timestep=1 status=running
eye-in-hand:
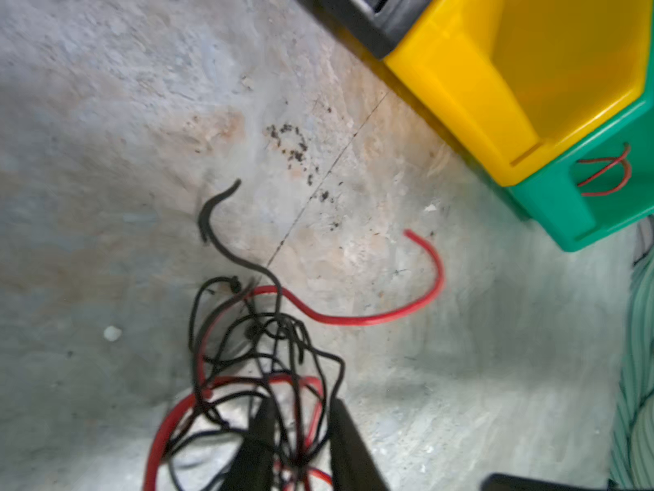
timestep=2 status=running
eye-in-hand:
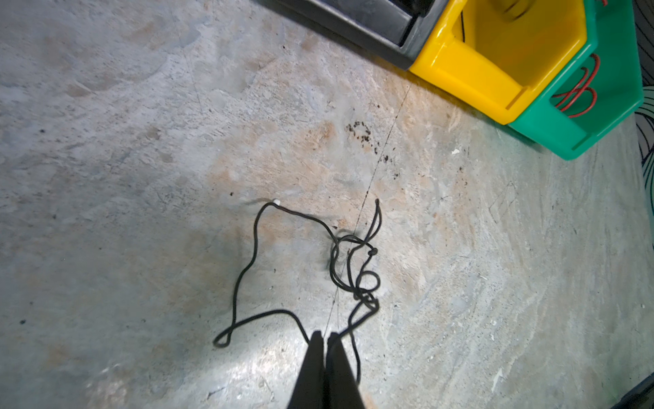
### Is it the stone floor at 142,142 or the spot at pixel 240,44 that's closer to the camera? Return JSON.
{"estimate": "stone floor at 142,142"}

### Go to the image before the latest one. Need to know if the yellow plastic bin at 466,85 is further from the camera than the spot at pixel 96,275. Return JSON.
{"estimate": true}

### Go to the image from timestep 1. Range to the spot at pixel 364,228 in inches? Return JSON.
{"estimate_in": 6.2}

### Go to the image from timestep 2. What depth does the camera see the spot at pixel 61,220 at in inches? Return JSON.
{"estimate_in": 4.1}

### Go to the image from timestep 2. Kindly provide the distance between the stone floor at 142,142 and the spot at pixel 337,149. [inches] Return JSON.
{"estimate_in": 4.6}

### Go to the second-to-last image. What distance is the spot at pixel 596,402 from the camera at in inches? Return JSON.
{"estimate_in": 16.8}

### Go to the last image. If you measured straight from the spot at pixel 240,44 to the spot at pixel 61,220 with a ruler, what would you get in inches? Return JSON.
{"estimate_in": 5.1}

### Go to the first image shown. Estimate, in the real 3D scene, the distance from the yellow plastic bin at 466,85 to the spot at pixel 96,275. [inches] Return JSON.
{"estimate_in": 6.8}

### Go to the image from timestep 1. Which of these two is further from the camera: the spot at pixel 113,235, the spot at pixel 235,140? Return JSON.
{"estimate": "spot at pixel 235,140"}

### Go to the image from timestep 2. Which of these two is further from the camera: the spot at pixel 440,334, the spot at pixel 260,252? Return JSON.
{"estimate": "spot at pixel 440,334"}

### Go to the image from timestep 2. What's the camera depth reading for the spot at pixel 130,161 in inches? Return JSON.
{"estimate_in": 4.6}

